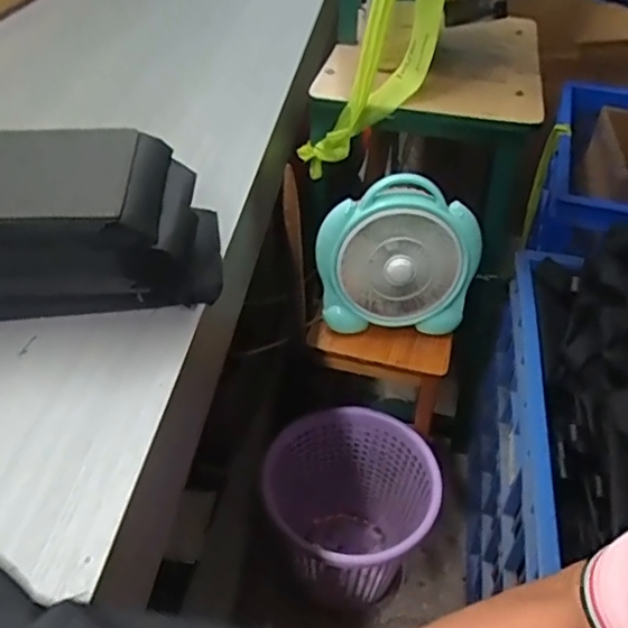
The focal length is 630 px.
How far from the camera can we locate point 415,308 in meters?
0.977

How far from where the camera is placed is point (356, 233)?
0.911m

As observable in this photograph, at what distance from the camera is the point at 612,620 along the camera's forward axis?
0.296m

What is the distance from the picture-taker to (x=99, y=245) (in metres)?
0.518

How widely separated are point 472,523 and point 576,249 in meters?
0.562

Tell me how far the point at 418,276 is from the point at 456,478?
21.62 inches

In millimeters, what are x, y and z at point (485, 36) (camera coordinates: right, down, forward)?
(281, -457, 1034)

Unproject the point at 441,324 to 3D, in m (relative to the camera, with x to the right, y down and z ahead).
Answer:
(0.198, 0.017, 0.977)

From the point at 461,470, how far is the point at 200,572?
61.9 centimetres

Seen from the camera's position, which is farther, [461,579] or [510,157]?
[510,157]

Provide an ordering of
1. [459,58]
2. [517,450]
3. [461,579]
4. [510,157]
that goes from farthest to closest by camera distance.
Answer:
1. [510,157]
2. [461,579]
3. [459,58]
4. [517,450]

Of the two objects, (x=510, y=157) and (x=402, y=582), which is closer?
(x=402, y=582)

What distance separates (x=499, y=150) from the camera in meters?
1.379

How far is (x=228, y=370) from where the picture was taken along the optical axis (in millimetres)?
1028

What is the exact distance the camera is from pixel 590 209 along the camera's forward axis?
1.151 metres

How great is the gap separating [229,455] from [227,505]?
3.00 inches

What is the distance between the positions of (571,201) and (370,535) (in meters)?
0.716

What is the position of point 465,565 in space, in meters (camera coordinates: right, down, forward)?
(0.277, 0.459, 1.146)

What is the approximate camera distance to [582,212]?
3.808 ft

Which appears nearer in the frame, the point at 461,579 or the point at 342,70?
the point at 342,70

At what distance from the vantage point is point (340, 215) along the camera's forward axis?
0.897 metres

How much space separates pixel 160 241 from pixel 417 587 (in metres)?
0.837

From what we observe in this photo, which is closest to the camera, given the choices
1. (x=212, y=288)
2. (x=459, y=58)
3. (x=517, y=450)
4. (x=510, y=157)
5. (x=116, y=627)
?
(x=116, y=627)
